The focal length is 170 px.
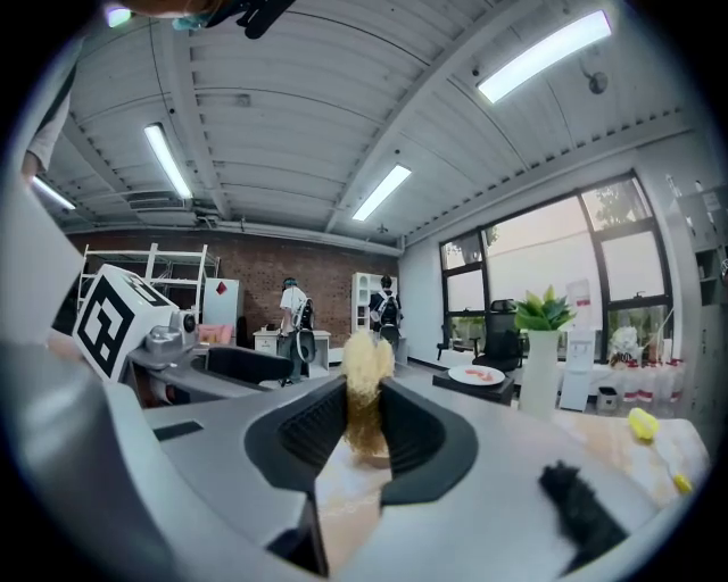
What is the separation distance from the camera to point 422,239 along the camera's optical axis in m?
3.900

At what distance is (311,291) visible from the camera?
350.0 cm

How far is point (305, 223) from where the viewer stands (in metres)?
3.520

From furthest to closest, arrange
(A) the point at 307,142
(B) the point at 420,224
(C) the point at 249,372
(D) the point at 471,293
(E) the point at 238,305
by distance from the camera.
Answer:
(B) the point at 420,224
(D) the point at 471,293
(E) the point at 238,305
(A) the point at 307,142
(C) the point at 249,372

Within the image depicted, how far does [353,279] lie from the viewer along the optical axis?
381.8 cm

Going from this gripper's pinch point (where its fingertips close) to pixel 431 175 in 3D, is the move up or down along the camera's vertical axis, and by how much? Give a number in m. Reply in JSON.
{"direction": "up", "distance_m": 1.767}

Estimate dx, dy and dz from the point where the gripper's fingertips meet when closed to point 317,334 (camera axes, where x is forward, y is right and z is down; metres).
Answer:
(2.825, -0.865, 0.698)

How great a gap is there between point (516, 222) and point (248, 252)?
4962mm

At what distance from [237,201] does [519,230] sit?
16.274 feet

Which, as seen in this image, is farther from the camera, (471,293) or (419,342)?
(419,342)

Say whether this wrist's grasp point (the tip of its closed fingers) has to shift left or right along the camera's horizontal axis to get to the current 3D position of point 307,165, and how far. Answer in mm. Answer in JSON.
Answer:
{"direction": "left", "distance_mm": 804}

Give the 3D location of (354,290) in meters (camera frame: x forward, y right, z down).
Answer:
(3.721, -0.277, -0.046)

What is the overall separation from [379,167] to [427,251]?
2262 mm

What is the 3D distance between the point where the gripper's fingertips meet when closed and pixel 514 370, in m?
2.341

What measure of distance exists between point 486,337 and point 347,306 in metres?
2.764

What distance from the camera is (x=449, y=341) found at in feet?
10.453

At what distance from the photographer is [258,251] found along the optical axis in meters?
3.086

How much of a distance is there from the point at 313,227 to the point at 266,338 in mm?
2590

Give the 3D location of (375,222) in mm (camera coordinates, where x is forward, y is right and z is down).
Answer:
(3552, 193, -1528)

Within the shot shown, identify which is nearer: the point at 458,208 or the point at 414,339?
the point at 458,208

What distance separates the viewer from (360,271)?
4054 millimetres

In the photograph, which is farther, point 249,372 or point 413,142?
point 413,142

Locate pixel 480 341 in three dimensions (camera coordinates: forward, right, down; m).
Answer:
(2.736, 2.073, 0.897)

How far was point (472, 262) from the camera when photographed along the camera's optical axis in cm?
297.1

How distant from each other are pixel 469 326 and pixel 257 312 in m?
4.093

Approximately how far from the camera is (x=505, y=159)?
61.72 inches

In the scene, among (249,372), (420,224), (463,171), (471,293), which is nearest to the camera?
(249,372)
